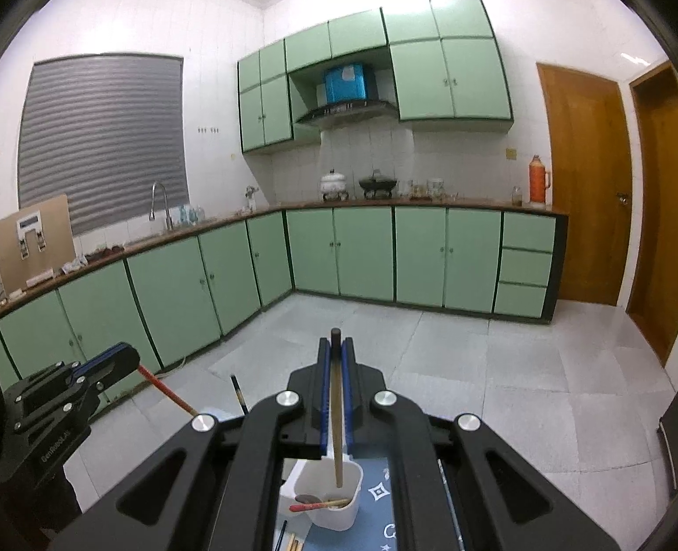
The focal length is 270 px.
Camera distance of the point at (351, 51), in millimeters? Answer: The camera is 1513 millimeters from the point at (351, 51).
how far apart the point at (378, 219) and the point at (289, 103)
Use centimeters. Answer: They're about 127.7 centimeters apart.
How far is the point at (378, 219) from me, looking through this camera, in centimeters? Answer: Its depth is about 182.9 centimeters.
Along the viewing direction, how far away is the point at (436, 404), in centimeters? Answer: Approximately 105.0 centimeters.
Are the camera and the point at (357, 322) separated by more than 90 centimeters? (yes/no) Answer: Yes
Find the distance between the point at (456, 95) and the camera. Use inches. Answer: About 52.9 inches from the camera.
